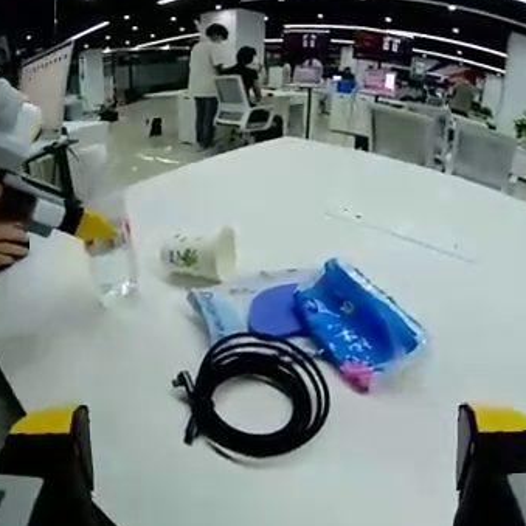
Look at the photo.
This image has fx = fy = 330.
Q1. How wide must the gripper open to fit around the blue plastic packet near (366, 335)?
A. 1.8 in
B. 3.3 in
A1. B

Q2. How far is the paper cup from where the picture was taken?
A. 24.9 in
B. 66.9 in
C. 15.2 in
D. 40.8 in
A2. C

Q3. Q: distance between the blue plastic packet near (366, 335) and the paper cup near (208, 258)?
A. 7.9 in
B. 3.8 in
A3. A

